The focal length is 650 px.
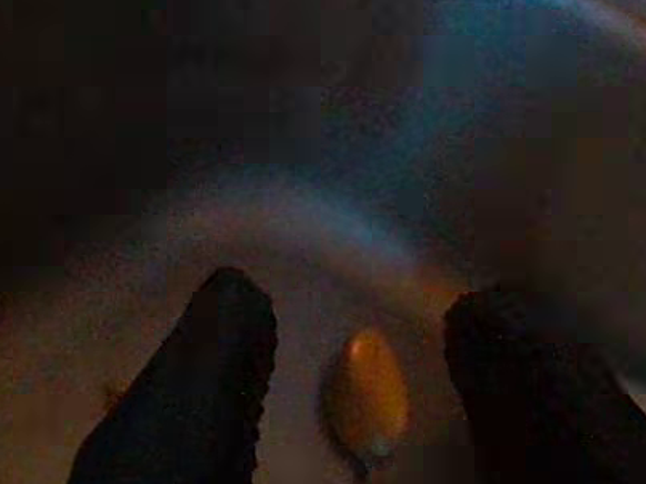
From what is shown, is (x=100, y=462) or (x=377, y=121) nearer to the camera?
(x=100, y=462)

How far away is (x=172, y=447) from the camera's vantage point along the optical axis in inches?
2.48

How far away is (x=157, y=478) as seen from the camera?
6.0cm

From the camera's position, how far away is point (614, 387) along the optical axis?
0.239 ft

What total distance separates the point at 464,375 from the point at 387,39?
23.0 cm

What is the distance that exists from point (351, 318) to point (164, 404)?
10.39 inches

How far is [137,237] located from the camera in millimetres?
297

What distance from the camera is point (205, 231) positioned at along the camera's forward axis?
32.3cm

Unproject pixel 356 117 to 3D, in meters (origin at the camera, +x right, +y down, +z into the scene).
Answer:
(0.016, -0.061, 0.317)

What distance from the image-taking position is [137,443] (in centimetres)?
6.4

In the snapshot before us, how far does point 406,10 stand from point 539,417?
0.822 ft

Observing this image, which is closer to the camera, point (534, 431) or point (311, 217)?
point (534, 431)

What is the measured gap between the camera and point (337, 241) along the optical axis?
34.9cm

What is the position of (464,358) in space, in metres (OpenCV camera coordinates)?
(0.021, 0.017, 0.095)

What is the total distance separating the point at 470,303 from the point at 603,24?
0.221 m

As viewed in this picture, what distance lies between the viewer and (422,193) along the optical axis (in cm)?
33.1

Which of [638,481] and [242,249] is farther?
[242,249]
